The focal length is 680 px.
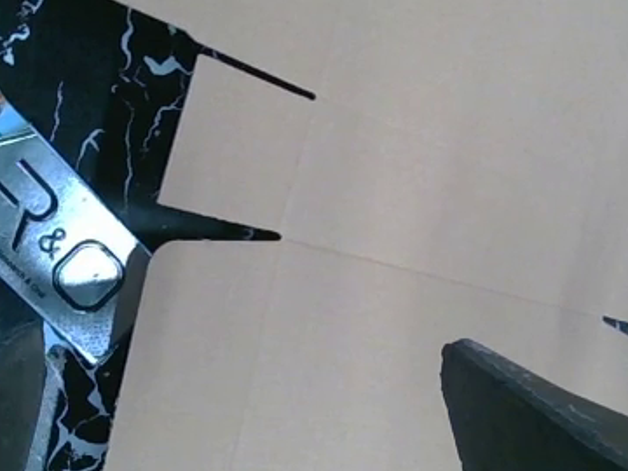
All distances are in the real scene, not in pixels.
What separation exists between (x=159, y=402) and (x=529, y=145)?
22.9cm

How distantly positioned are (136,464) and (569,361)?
0.880ft

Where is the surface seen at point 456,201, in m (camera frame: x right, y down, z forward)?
(0.069, -0.016, 0.340)

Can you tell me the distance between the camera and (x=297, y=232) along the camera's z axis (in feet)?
0.936

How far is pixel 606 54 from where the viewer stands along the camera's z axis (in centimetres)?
38.9

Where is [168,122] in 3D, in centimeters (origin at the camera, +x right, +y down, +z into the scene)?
(-6.7, -5.1, 30.8)

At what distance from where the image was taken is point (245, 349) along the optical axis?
277 millimetres

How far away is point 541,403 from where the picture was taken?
0.104m

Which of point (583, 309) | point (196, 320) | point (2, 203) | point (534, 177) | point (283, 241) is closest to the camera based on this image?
point (2, 203)

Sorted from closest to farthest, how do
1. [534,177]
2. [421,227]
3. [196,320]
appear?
[196,320] < [421,227] < [534,177]

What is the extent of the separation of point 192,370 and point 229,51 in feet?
0.401

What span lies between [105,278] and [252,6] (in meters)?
0.115

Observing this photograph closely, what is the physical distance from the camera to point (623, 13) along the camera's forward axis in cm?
39.3

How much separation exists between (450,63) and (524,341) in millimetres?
161

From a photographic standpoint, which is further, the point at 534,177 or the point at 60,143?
the point at 534,177

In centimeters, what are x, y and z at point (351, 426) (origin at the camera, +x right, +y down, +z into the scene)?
(1.7, 8.9, 31.5)

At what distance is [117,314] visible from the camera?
257mm

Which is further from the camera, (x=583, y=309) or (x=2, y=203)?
(x=583, y=309)

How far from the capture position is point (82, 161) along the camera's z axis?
11.38 inches

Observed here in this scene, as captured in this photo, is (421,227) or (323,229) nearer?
(323,229)

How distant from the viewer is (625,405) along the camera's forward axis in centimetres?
44.4

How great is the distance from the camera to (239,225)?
0.273 meters

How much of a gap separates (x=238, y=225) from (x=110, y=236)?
0.166 feet
